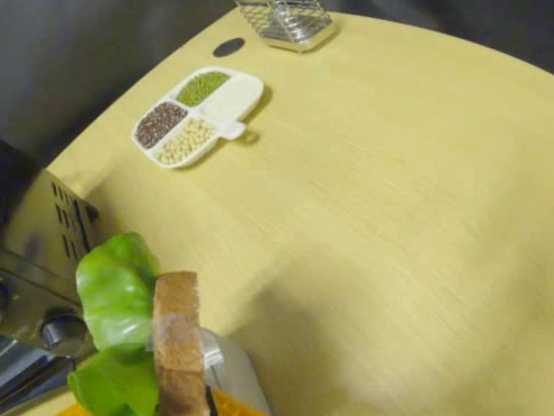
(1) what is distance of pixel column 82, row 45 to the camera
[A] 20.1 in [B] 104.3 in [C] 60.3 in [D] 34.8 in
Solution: A
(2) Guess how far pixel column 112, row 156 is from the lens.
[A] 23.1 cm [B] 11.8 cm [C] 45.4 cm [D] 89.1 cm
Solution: C
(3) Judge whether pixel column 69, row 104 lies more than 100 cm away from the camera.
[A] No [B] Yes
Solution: A
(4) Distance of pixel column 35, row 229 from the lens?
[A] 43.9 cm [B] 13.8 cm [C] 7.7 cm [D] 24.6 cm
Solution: D
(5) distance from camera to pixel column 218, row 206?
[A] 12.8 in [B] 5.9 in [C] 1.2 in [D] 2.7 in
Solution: A
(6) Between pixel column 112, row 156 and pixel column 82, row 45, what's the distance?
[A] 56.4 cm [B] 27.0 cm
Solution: B
